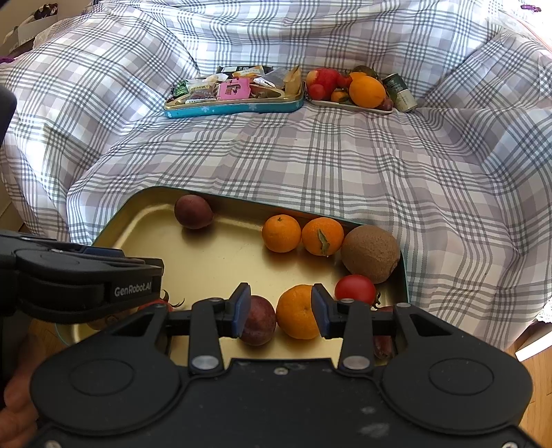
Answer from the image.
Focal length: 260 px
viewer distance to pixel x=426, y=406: 38 mm
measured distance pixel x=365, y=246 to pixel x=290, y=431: 206 mm
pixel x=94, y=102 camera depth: 364 mm
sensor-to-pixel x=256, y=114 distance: 450 mm
